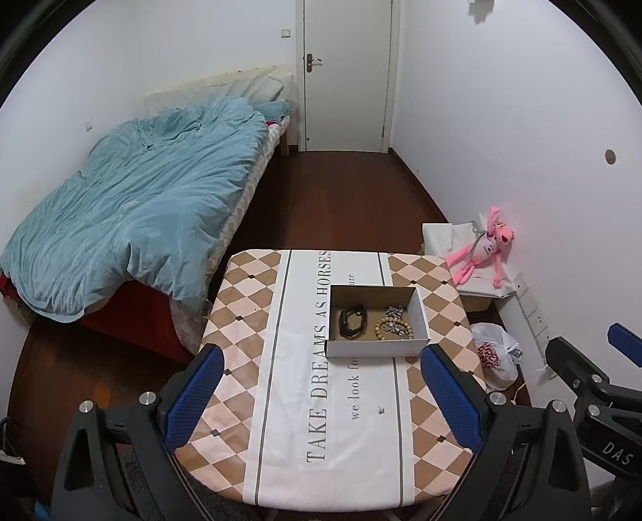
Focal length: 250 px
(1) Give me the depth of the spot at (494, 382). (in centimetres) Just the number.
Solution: 69
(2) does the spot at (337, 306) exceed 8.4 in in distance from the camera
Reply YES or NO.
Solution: YES
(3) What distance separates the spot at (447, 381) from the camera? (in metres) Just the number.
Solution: 0.08
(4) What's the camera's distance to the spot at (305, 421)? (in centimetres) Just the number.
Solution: 35
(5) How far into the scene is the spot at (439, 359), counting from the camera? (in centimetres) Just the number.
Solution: 9
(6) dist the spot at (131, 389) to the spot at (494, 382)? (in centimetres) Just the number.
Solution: 145
